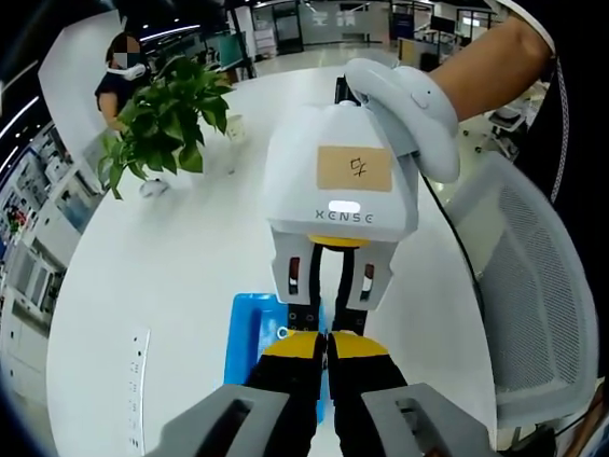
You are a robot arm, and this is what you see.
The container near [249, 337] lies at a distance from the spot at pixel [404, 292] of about 0.242 m.
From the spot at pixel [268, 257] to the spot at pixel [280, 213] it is 0.325 m.
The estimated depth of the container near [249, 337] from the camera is 0.299 m.
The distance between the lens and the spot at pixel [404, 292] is 0.312 m.
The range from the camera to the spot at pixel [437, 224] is 0.377 m.
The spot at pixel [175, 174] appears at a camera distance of 0.451 m.
